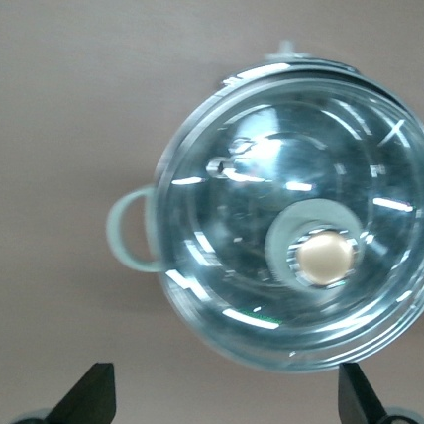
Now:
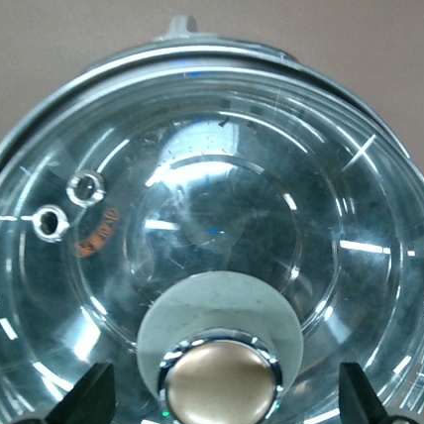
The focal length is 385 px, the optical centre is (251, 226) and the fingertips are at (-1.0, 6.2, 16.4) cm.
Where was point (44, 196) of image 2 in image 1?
[212, 148]
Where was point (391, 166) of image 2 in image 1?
[415, 141]
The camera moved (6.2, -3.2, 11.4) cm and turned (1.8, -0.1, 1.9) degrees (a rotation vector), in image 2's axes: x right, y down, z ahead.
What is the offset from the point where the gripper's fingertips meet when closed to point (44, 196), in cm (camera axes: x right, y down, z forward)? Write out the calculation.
Match in image 1: (212, 148)
Lens distortion: small
Corrected for the turn = (212, 148) rotated by (-1.8, 0.1, -1.9) degrees = (211, 162)
Parallax in x = 211 − 44 = 167 px
Pixels from centre = 211 − 251 = -40 px
Depth = (focal length × move right − pixels from centre × move ahead) ÷ parallax = (385 × 6.2 − (-40) × 11.4) ÷ 167 = (2387 − (-456)) ÷ 167 = 2843 ÷ 167 = 17.0 cm
Right of the camera = (x − centre x) × depth ÷ focal length = (44 − 251) × 17.0 ÷ 385 = -9.1 cm
Down from the camera = (y − centre y) × depth ÷ focal length = (196 − 226) × 17.0 ÷ 385 = -1.3 cm
Offset = (right, down, depth) − fingertips = (-9.1, -1.3, 17.0) − (-1.0, 6.2, 16.4) = (-8.1, -7.5, 0.6) cm
Would closing now pinch that exact spot? no
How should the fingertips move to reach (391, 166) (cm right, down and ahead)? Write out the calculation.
Match in image 1: (415, 141)
Lens distortion: small, but the parallax is too slight for a reliable depth
Depth by eye ≈ 16.6 cm
Right of the camera = (x − centre x) × depth ÷ focal length = (391 − 251) × 16.6 ÷ 385 = 6.0 cm
Down from the camera = (y − centre y) × depth ÷ focal length = (166 − 226) × 16.6 ÷ 385 = -2.6 cm
Offset = (right, down, depth) − fingertips = (6.0, -2.6, 16.6) − (-1.0, 6.2, 16.4) = (7.0, -8.8, 0.2) cm
Would closing now pinch that exact spot? no
